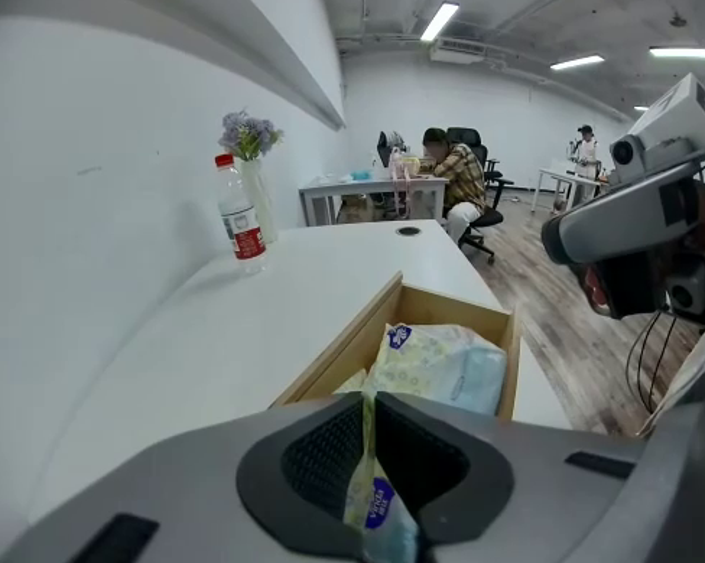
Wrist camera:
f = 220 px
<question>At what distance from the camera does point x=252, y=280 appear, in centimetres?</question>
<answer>Relative to the camera, point x=252, y=280 sits at a depth of 40.9 centimetres.</answer>
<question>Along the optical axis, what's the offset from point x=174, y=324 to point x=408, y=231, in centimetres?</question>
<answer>Point x=408, y=231 is more remote from the camera than point x=174, y=324 by 22.9 centimetres.</answer>
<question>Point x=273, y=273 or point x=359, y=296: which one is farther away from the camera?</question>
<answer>Of point x=273, y=273 and point x=359, y=296, the one farther from the camera is point x=273, y=273.</answer>
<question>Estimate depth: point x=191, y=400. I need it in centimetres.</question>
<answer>Seen from the camera, point x=191, y=400 lies at a depth of 19.7 centimetres.</answer>
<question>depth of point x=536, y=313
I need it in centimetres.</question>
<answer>Point x=536, y=313 lies at roughly 118.1 centimetres from the camera.</answer>
